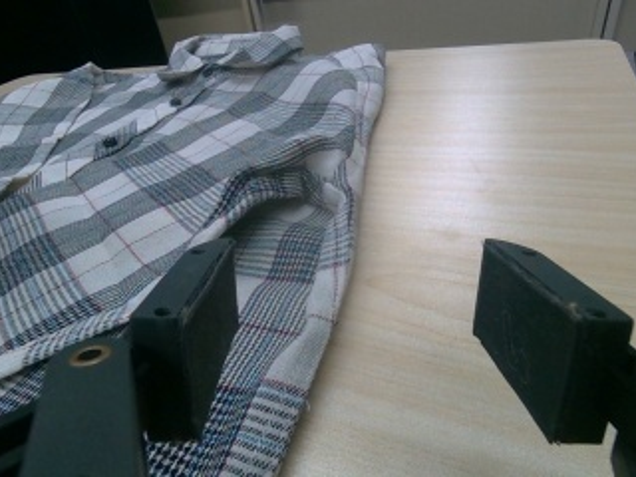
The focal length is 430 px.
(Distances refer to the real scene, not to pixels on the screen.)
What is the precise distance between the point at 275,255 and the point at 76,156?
0.752ft

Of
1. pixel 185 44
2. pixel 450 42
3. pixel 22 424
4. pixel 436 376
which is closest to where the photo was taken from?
pixel 22 424

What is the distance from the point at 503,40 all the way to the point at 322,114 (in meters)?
1.395

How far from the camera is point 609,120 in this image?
0.263m

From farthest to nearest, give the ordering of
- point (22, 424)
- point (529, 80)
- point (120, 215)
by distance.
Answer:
point (529, 80) > point (120, 215) > point (22, 424)

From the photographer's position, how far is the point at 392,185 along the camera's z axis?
242 mm

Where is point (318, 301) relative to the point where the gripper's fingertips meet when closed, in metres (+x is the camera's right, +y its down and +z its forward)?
(-0.008, 0.017, 0.049)

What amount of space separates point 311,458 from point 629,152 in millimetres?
229

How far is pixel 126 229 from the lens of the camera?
23.5cm

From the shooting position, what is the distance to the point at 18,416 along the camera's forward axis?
0.062m

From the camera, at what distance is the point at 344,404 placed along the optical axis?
140 millimetres

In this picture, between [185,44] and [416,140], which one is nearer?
[416,140]

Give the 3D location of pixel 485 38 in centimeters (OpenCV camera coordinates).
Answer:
(55.7, -66.3, 142.7)

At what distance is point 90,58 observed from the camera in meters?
1.501

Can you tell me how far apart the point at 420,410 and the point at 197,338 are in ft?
0.284

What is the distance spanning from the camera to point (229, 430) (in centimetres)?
13.4

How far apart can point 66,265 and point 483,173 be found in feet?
0.738

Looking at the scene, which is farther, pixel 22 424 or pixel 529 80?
pixel 529 80

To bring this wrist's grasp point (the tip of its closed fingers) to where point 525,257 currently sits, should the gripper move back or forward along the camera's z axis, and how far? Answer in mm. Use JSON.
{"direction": "back", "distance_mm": 26}

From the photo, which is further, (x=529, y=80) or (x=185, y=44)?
(x=185, y=44)

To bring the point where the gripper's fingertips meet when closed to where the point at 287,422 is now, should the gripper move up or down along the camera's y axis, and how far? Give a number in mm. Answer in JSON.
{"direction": "down", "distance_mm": 49}

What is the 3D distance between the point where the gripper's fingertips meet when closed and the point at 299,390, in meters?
0.050

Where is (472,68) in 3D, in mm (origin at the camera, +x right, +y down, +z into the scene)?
(133, -147, 373)

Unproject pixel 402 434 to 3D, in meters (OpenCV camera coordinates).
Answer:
(0.025, 0.059, 0.129)

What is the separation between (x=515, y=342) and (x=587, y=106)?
26.4cm

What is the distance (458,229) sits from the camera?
0.664 feet

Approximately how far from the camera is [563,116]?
0.904ft
